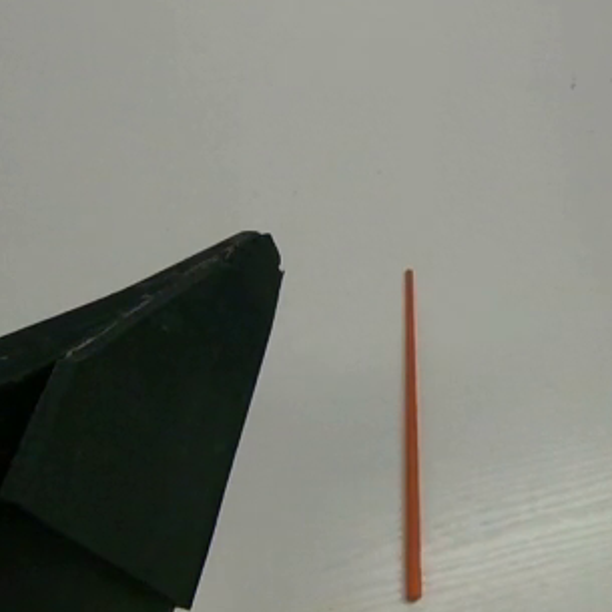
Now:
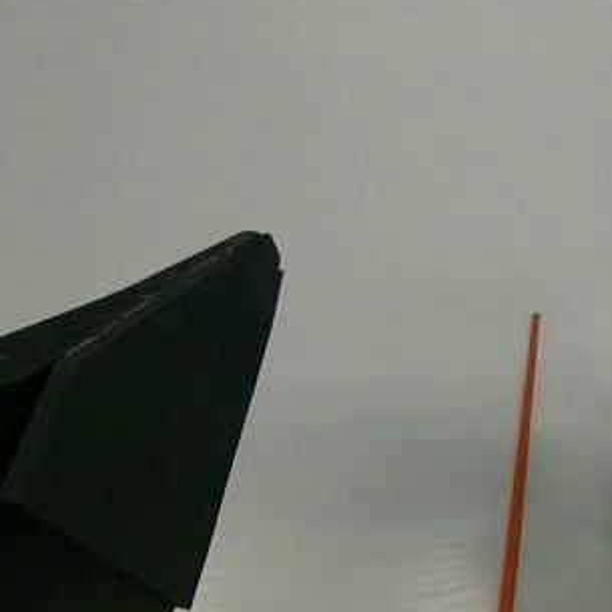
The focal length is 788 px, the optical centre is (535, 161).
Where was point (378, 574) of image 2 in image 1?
[275, 557]
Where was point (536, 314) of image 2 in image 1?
[409, 270]
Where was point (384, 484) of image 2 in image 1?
[269, 467]
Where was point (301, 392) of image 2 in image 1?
hidden
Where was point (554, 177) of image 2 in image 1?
[410, 133]
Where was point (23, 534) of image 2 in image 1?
on the gripper
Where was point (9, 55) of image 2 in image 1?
out of view
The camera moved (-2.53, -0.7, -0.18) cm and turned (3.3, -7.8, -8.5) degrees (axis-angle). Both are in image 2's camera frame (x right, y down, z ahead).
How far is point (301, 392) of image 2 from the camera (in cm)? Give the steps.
Match in image 1: hidden, so can't triangulate
Depth ≈ 41.5 cm
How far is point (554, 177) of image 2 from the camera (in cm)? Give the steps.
Match in image 1: (410, 133)
Lens distortion: small
Corrected for the turn = (410, 133) rotated by (-3.3, 7.8, 8.5) degrees = (520, 168)
Shift in x = 520 − 554 = -34 px
Pixels from centre = 520 − 535 = -15 px
Depth = (focal length × move right − pixels from centre × move ahead) / shift = (788 × (-2.53) − (-15) × (-0.18)) / (-34) = (-1993.64 − 2.7) / (-34) = -1996.34 / (-34) = 58.7 cm
